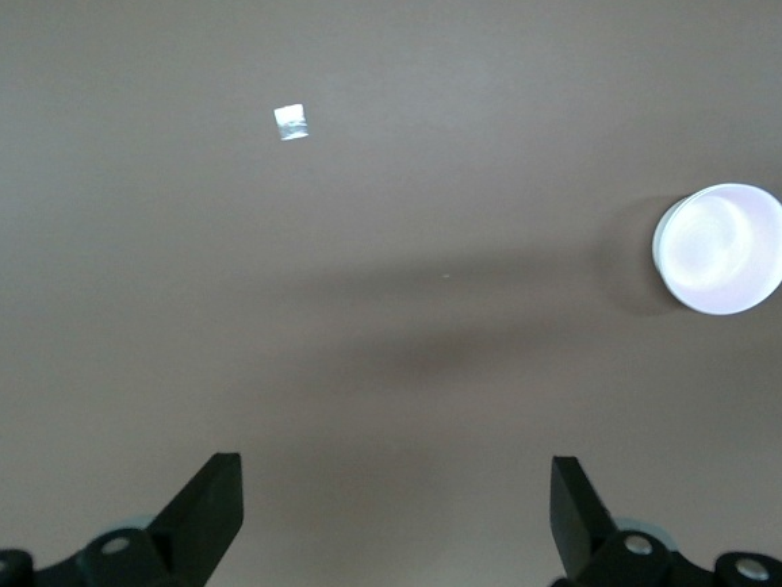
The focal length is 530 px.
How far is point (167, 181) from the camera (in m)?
0.506
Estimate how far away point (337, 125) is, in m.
0.496
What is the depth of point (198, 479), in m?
0.132
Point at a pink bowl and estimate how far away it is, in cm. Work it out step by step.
Location: (723, 248)
Edges: (698, 193), (754, 305)
Span in pixels = sqrt((754 - 698)^2 + (305 - 193)^2) = 125 px
Real span: about 11.9 cm
Distance = focal length * real span / span in pixels = 530 * 11.9 / 125 = 50.5 cm
